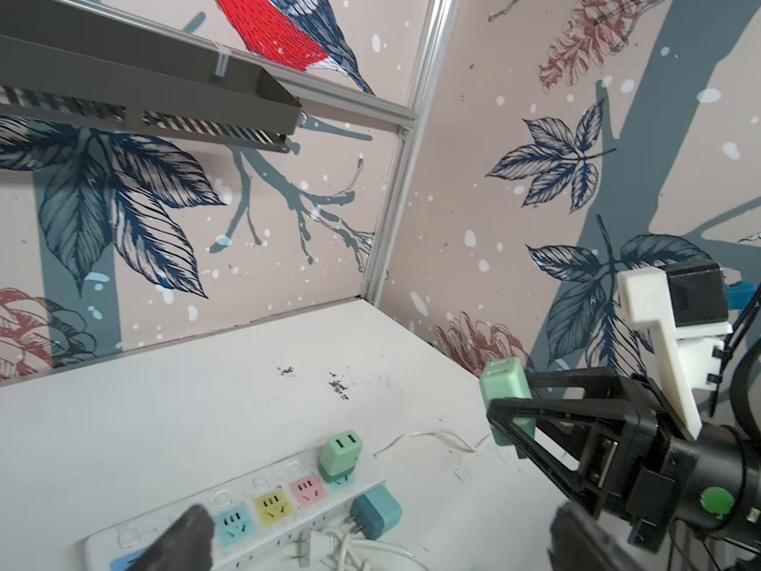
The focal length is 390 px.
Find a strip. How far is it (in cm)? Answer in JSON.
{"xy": [246, 518], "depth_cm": 39.7}
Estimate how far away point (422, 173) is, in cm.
89.3
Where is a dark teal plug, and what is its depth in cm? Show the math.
Location: (377, 513)
Endpoints: (357, 524), (396, 500)
Size in pixels = sqrt((396 - 357)^2 + (524 - 500)^2) = 46 px
Physical size ≈ 5.0 cm
Distance from the camera = focal length * physical size / size in pixels = 390 * 5.0 / 46 = 42.4 cm
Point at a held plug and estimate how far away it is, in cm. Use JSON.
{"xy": [504, 380], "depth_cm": 25.8}
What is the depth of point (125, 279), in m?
0.598
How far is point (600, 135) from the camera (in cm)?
63.1
